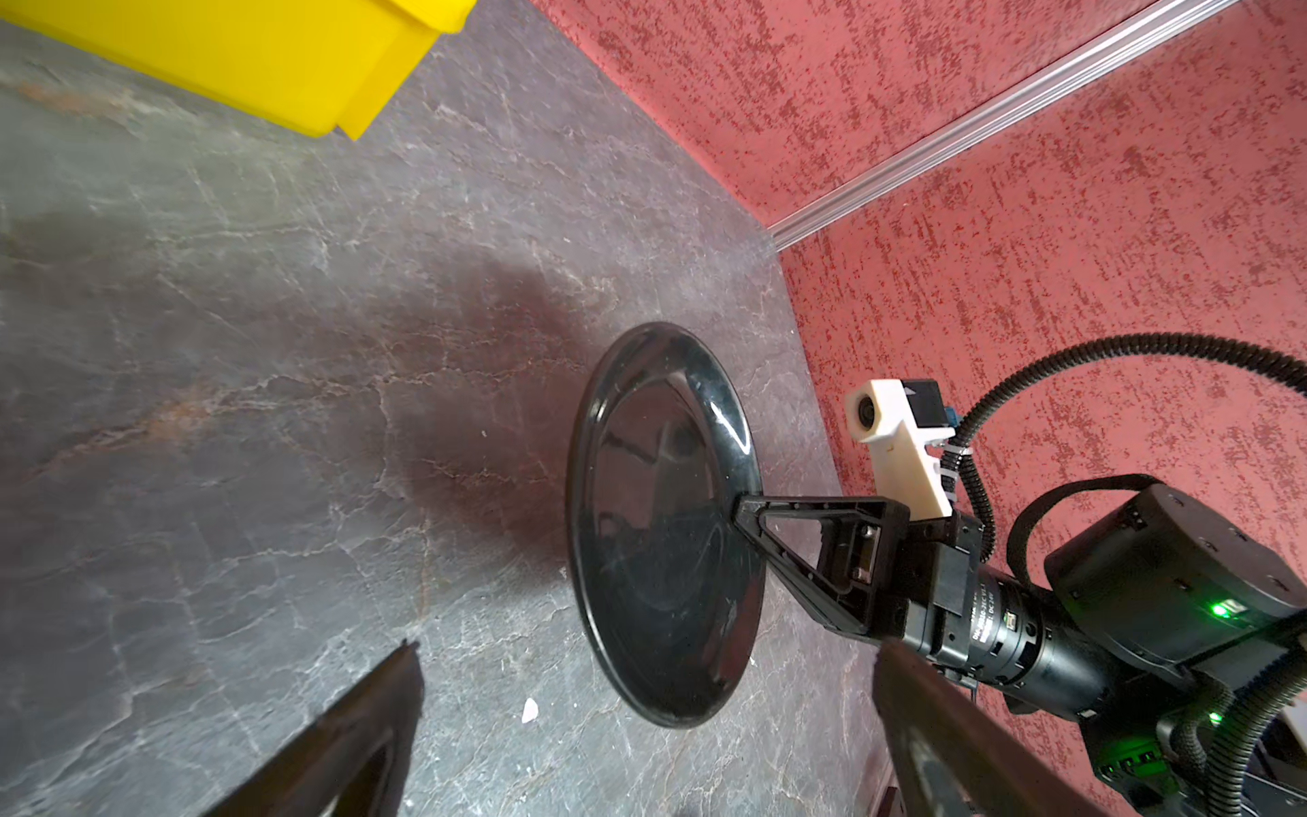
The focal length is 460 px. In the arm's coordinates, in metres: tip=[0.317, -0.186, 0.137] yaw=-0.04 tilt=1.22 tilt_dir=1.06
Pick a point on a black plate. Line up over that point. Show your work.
Black plate: at (669, 574)
Where the gripper would land: (364, 681)
Error right in the picture ≈ 0.089 m
Error up in the picture ≈ 0.039 m
Picture right, in the arm's axes = (cos(yaw), sin(yaw)) = (cos(-0.04), sin(-0.04)) = (0.999, -0.040)
Picture up, in the arm's axes = (-sin(yaw), cos(yaw)) = (0.040, 0.999)
Move = error right × picture right + error up × picture up = 0.089 × (0.999, -0.040) + 0.039 × (0.040, 0.999) = (0.090, 0.035) m
Goal = tip + move = (0.317, -0.186) + (0.090, 0.035) = (0.407, -0.151) m
Distance to move = √(0.090² + 0.035²) = 0.097 m
Already lined up (within 0.02 m)? 0.097 ≥ 0.02, so no
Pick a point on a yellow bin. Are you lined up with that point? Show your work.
Yellow bin: at (306, 63)
Where the gripper would land: (364, 681)
Error right in the picture ≈ -0.092 m
Error up in the picture ≈ 0.183 m
Picture right, in the arm's axes = (cos(yaw), sin(yaw)) = (cos(-0.04), sin(-0.04)) = (0.999, -0.040)
Picture up, in the arm's axes = (-sin(yaw), cos(yaw)) = (0.040, 0.999)
Move = error right × picture right + error up × picture up = -0.092 × (0.999, -0.040) + 0.183 × (0.040, 0.999) = (-0.085, 0.186) m
Goal = tip + move = (0.317, -0.186) + (-0.085, 0.186) = (0.232, 0.000) m
Distance to move = √((-0.085)² + 0.186²) = 0.205 m
Lined up (within 0.02 m)? 0.205 ≥ 0.02, so no
